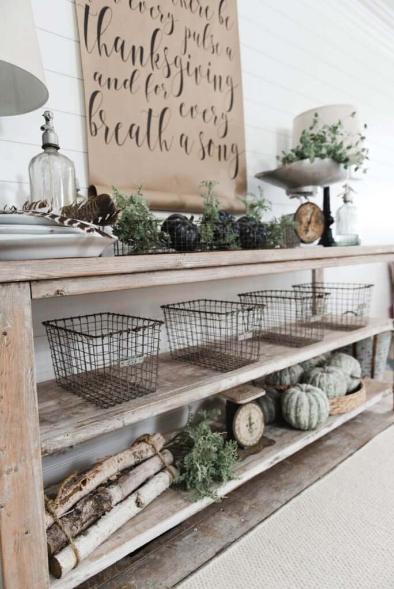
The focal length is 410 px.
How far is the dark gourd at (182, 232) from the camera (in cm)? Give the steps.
Edges: (161, 231), (198, 231)
True size ~ 11.5 cm
Size in the image = 198 - 161 = 37 px
Depth = focal length * true size / size in the image = 410 * 11.5 / 37 = 127.4 cm
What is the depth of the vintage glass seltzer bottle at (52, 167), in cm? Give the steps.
Edges: (50, 111), (52, 211)
True size ~ 27.5 cm
Size in the image = sqrt((52 - 50)**2 + (211 - 111)**2) = 100 px
Depth = focal length * true size / size in the image = 410 * 27.5 / 100 = 112.8 cm
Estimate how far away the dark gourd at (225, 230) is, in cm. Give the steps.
Edges: (225, 211), (226, 250)
True size ~ 12.9 cm
Size in the image = sqrt((226 - 225)**2 + (250 - 211)**2) = 39 px
Depth = focal length * true size / size in the image = 410 * 12.9 / 39 = 135.6 cm
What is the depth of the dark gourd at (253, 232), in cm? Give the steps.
Edges: (251, 216), (251, 249)
True size ~ 11.7 cm
Size in the image = 249 - 216 = 33 px
Depth = focal length * true size / size in the image = 410 * 11.7 / 33 = 145.4 cm
